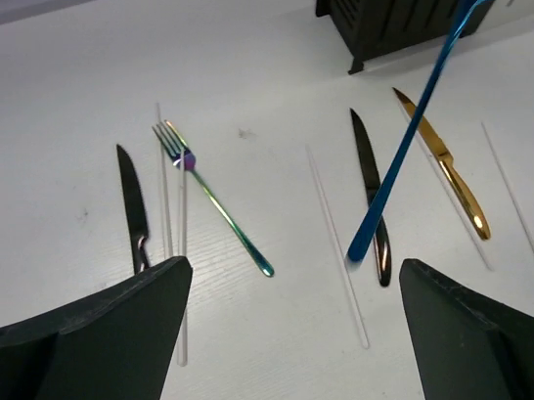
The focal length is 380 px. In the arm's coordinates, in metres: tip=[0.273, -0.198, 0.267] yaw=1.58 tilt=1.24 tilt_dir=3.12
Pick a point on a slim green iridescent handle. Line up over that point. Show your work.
Slim green iridescent handle: at (261, 262)
Going straight down, the gripper lands at: (281, 326)
Gap right in the picture: about -0.022 m
Gap up in the picture: about 0.064 m
Picture right, in the arm's axes = (cos(yaw), sin(yaw)) = (cos(1.58), sin(1.58)) = (-0.009, 1.000)
Picture up, in the arm's axes = (-sin(yaw), cos(yaw)) = (-1.000, -0.009)
Move = gap right * picture right + gap up * picture up = -0.022 * (-0.009, 1.000) + 0.064 * (-1.000, -0.009) = (-0.064, -0.023) m
Goal = tip + move = (0.273, -0.198) + (-0.064, -0.023) = (0.209, -0.221) m
Length of the move = sqrt((-0.064)^2 + (-0.023)^2) = 0.068 m
Lined up to begin with (within 0.02 m)? 0.068 >= 0.02, so no
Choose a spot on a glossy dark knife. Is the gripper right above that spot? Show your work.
Glossy dark knife: at (364, 147)
Going straight down, the gripper lands at: (281, 326)
Gap right in the picture: about 0.091 m
Gap up in the picture: about 0.203 m
Picture right, in the arm's axes = (cos(yaw), sin(yaw)) = (cos(1.58), sin(1.58)) = (-0.009, 1.000)
Picture up, in the arm's axes = (-sin(yaw), cos(yaw)) = (-1.000, -0.009)
Move = gap right * picture right + gap up * picture up = 0.091 * (-0.009, 1.000) + 0.203 * (-1.000, -0.009) = (-0.204, 0.089) m
Goal = tip + move = (0.273, -0.198) + (-0.204, 0.089) = (0.069, -0.109) m
Length of the move = sqrt((-0.204)^2 + 0.089^2) = 0.223 m
Lined up (within 0.02 m)? 0.223 >= 0.02, so no
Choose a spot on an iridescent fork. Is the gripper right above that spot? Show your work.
Iridescent fork: at (174, 145)
Going straight down, the gripper lands at: (281, 326)
Gap right in the picture: about -0.127 m
Gap up in the picture: about 0.197 m
Picture right, in the arm's axes = (cos(yaw), sin(yaw)) = (cos(1.58), sin(1.58)) = (-0.009, 1.000)
Picture up, in the arm's axes = (-sin(yaw), cos(yaw)) = (-1.000, -0.009)
Move = gap right * picture right + gap up * picture up = -0.127 * (-0.009, 1.000) + 0.197 * (-1.000, -0.009) = (-0.196, -0.129) m
Goal = tip + move = (0.273, -0.198) + (-0.196, -0.129) = (0.077, -0.327) m
Length of the move = sqrt((-0.196)^2 + (-0.129)^2) = 0.235 m
Lined up (within 0.02 m)? 0.235 >= 0.02, so no
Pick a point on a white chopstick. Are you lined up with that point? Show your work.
White chopstick: at (348, 287)
Going straight down, the gripper lands at: (281, 326)
Gap right in the picture: about 0.068 m
Gap up in the picture: about 0.040 m
Picture right, in the arm's axes = (cos(yaw), sin(yaw)) = (cos(1.58), sin(1.58)) = (-0.009, 1.000)
Picture up, in the arm's axes = (-sin(yaw), cos(yaw)) = (-1.000, -0.009)
Move = gap right * picture right + gap up * picture up = 0.068 * (-0.009, 1.000) + 0.040 * (-1.000, -0.009) = (-0.041, 0.068) m
Goal = tip + move = (0.273, -0.198) + (-0.041, 0.068) = (0.232, -0.130) m
Length of the move = sqrt((-0.041)^2 + 0.068^2) = 0.079 m
Lined up (within 0.02 m)? 0.079 >= 0.02, so no
